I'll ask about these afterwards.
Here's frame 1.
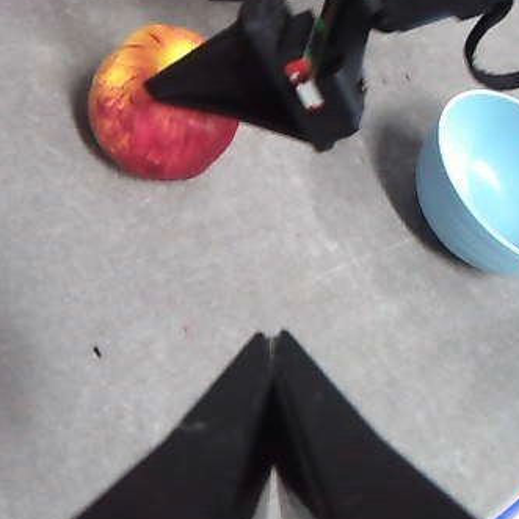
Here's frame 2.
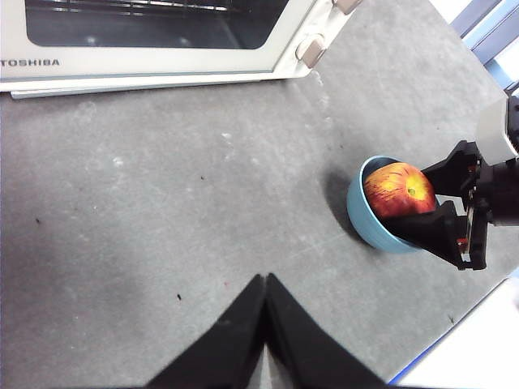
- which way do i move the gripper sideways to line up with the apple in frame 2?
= right
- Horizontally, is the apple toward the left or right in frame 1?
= left
